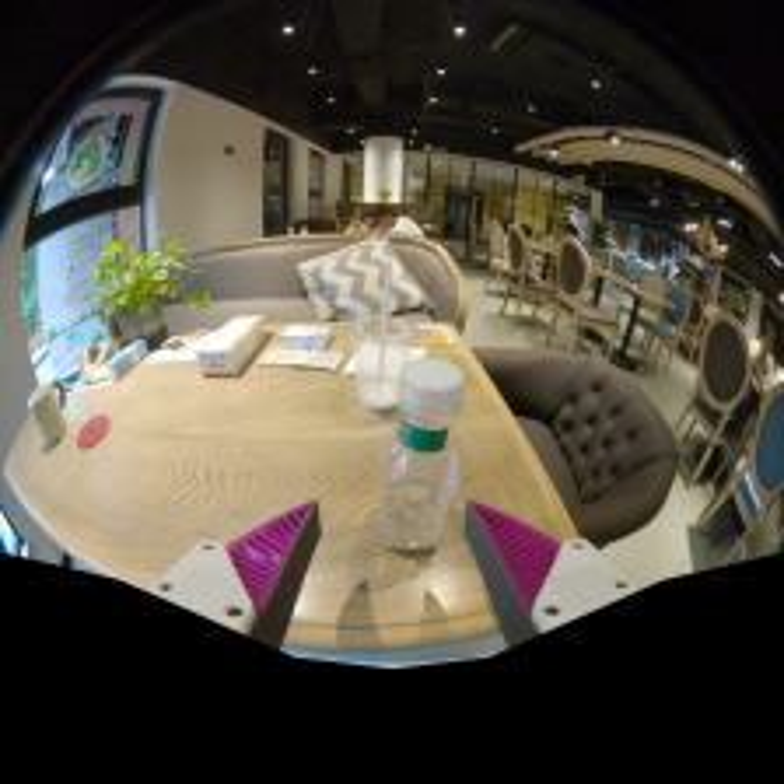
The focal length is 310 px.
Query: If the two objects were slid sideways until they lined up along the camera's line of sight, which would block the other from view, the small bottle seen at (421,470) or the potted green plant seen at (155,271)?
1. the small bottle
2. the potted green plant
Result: 1. the small bottle
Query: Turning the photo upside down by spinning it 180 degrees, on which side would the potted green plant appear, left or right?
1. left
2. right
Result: 2. right
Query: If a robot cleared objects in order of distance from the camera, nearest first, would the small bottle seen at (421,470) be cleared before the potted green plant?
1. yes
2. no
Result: 1. yes
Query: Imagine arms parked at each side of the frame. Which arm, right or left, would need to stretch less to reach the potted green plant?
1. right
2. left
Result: 2. left
